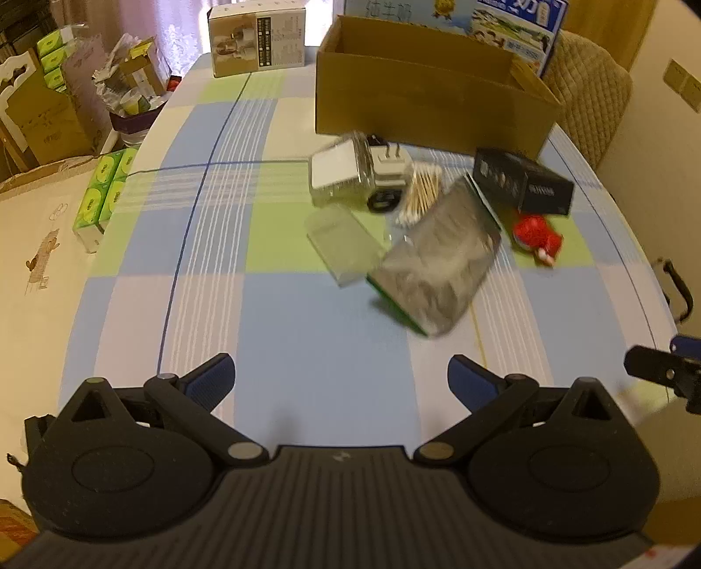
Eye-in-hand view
- Along the viewing direction, how far away is point (347,159)? I need it in m. Digits only.
= 0.33
- Is the gap between the camera and point (295,302) smaller than 0.6 m? Answer yes or no.
= yes
- the depth at point (454,117)? I need it in m. Digits only.
= 0.37
- Point (395,384) is how far from point (323,115)? I need it in m. Digits only.
= 0.33
- What's the 3D distance point (295,302) to point (454,117)? I need it in m. Digits only.
= 0.31
